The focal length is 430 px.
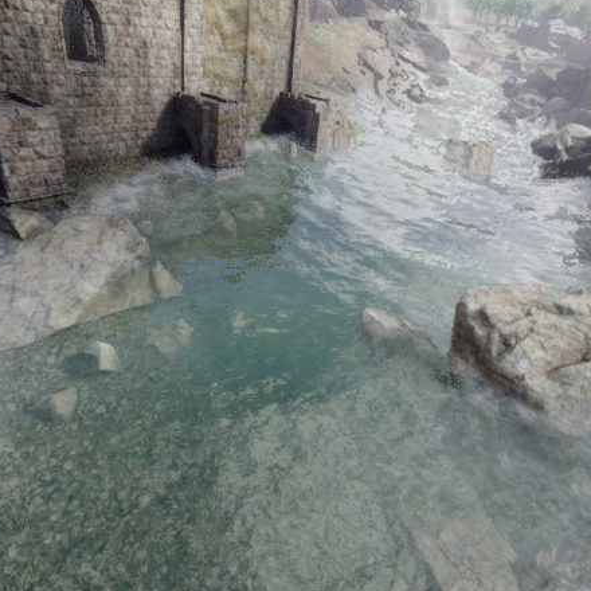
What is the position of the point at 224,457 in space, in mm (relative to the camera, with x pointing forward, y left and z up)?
(10800, 1684, -3946)

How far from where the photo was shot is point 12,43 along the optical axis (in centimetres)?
1630

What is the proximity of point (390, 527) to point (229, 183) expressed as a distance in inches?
725

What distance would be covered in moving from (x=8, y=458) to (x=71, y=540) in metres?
2.48

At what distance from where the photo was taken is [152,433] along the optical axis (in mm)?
11043

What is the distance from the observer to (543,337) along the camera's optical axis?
1142 centimetres

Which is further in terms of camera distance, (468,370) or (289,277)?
(289,277)

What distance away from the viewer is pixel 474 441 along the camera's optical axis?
11.5 metres

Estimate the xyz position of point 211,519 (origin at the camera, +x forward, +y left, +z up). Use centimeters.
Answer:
(956, 177, -480)

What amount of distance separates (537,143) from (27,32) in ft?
117

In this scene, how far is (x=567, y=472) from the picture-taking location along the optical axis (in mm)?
10542

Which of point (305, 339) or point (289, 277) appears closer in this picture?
point (305, 339)

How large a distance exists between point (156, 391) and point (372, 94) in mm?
47989

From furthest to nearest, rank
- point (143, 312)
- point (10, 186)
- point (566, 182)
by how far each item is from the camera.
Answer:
point (566, 182) → point (10, 186) → point (143, 312)

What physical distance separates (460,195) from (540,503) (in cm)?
2173

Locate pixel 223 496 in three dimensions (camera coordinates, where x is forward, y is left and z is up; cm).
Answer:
(1000, 158, -452)

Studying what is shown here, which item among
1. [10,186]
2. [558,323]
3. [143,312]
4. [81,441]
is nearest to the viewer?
[81,441]

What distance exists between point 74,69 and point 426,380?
1873 cm

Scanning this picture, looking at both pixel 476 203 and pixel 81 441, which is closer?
pixel 81 441

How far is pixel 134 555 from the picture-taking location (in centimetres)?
882

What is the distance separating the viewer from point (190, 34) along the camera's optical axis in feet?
71.3

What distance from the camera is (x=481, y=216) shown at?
2527cm

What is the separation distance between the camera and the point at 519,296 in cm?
1217
